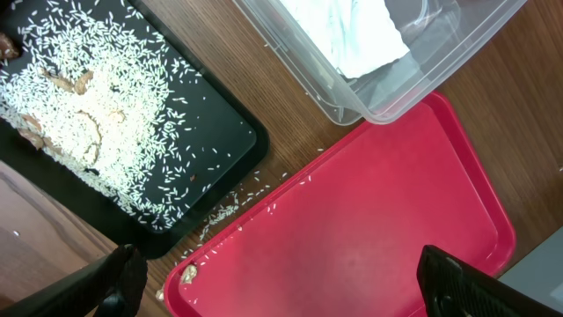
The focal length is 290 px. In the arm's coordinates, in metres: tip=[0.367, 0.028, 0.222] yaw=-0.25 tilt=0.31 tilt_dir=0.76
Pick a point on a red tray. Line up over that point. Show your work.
Red tray: pixel (378, 221)
Where the gripper would land: (247, 148)
Gap right in the image ≈ 0.168 m
Gap up in the image ≈ -0.100 m
Image right, in the arm's axes = (cos(yaw), sin(yaw)) = (cos(-0.25), sin(-0.25)) = (0.969, -0.247)
Image up, in the arm's axes = (-sin(yaw), cos(yaw)) = (0.247, 0.969)
Move = gap right * image right + gap up * image up = 0.168 * (0.969, -0.247) + (-0.100) * (0.247, 0.969) = (0.138, -0.138) m
Target = tip + move = (0.367, 0.028) + (0.138, -0.138) = (0.505, -0.110) m
Distance to move = sqrt(0.138^2 + (-0.138)^2) = 0.195 m
Lined up to begin with (within 0.02 m)? 0.195 >= 0.02, so no
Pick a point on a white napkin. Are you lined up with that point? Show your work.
White napkin: pixel (352, 31)
Where the gripper would land: (247, 148)
Gap right in the image ≈ 0.110 m
Gap up in the image ≈ 0.124 m
Image right, in the arm's axes = (cos(yaw), sin(yaw)) = (cos(-0.25), sin(-0.25)) = (0.969, -0.247)
Image up, in the arm's axes = (-sin(yaw), cos(yaw)) = (0.247, 0.969)
Move = gap right * image right + gap up * image up = 0.110 * (0.969, -0.247) + 0.124 * (0.247, 0.969) = (0.137, 0.093) m
Target = tip + move = (0.367, 0.028) + (0.137, 0.093) = (0.504, 0.121) m
Distance to move = sqrt(0.137^2 + 0.093^2) = 0.166 m
Lined up (within 0.02 m)? 0.166 >= 0.02, so no
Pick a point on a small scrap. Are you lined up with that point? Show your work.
Small scrap: pixel (186, 273)
Where the gripper would land: (247, 148)
Gap right in the image ≈ -0.075 m
Gap up in the image ≈ -0.151 m
Image right, in the arm's axes = (cos(yaw), sin(yaw)) = (cos(-0.25), sin(-0.25)) = (0.969, -0.247)
Image up, in the arm's axes = (-sin(yaw), cos(yaw)) = (0.247, 0.969)
Move = gap right * image right + gap up * image up = -0.075 * (0.969, -0.247) + (-0.151) * (0.247, 0.969) = (-0.110, -0.128) m
Target = tip + move = (0.367, 0.028) + (-0.110, -0.128) = (0.257, -0.100) m
Distance to move = sqrt((-0.110)^2 + (-0.128)^2) = 0.169 m
Lined up (within 0.02 m)? 0.169 >= 0.02, so no
